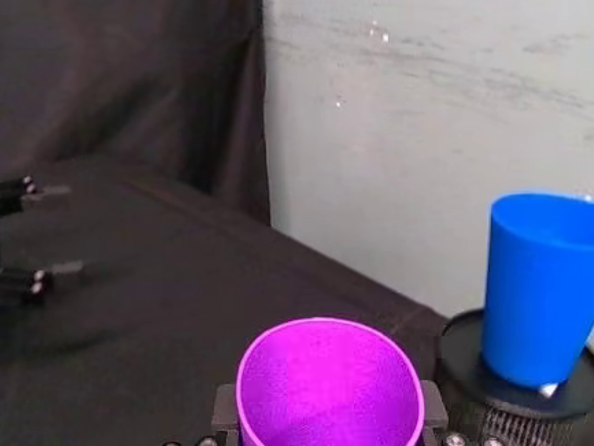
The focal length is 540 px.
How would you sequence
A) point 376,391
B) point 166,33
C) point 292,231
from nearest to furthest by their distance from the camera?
point 376,391 → point 166,33 → point 292,231

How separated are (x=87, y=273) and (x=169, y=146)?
1.340 ft

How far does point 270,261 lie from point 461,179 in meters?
0.32

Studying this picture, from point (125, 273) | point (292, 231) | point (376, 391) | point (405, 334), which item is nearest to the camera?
point (376, 391)

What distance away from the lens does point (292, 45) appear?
91.2cm

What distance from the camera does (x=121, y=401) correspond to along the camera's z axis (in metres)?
0.37

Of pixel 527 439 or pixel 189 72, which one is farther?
pixel 189 72

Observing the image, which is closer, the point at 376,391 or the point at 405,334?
the point at 376,391

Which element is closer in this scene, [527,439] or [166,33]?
[527,439]

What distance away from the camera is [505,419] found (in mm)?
251

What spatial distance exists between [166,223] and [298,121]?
0.40 m

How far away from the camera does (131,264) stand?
1.780 ft

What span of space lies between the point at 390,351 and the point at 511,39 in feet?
1.90

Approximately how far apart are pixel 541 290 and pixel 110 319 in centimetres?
35.2

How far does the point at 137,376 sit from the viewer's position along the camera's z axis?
0.40 meters

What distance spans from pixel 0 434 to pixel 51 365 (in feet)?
0.22

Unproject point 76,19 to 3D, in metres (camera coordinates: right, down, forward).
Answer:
(-0.313, -0.289, 0.758)

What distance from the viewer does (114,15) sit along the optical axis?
0.78 meters

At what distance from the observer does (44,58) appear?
0.76m

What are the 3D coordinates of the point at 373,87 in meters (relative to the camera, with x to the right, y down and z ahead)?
(0.114, -0.202, 0.805)

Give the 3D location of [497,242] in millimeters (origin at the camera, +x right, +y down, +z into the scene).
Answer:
(91, 9, 247)

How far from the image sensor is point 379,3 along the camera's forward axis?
0.75m

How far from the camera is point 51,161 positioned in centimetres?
81.3
